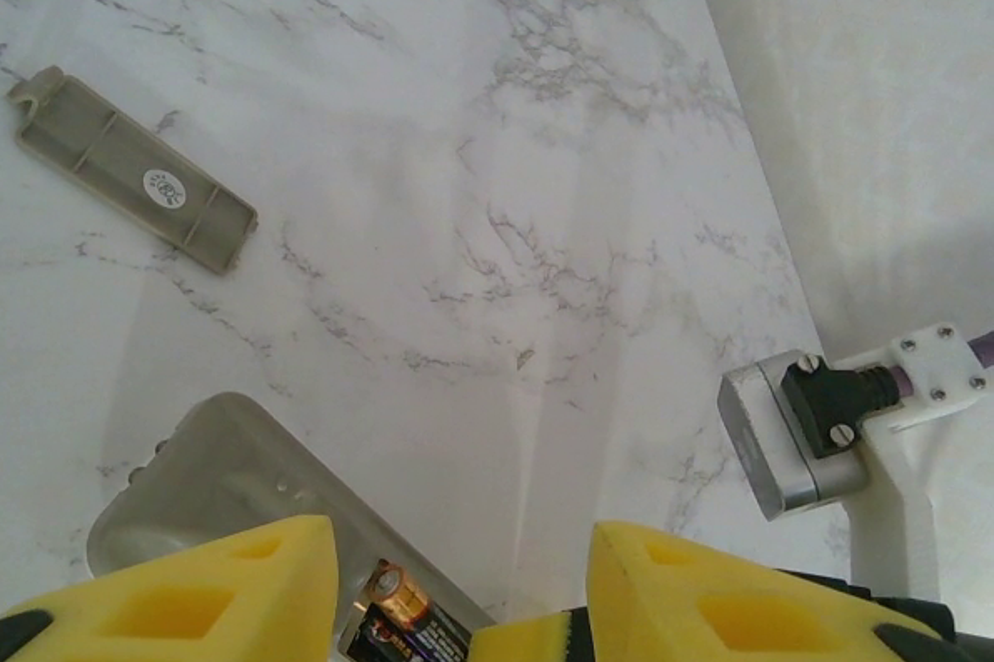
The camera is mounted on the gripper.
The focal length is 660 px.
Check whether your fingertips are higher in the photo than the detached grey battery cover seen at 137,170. No.
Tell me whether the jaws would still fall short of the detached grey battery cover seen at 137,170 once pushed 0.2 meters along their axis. No.
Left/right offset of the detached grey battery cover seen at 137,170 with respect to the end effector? 3.3 inches left.
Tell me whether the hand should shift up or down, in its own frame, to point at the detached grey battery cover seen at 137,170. Up.
